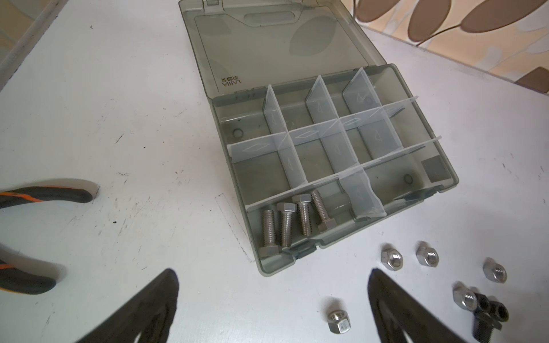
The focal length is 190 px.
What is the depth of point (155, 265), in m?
0.211
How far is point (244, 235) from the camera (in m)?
0.237
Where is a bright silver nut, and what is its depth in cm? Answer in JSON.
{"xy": [427, 256], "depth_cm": 27.2}
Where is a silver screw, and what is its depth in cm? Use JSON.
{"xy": [328, 223], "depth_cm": 23.4}
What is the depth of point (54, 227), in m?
0.203
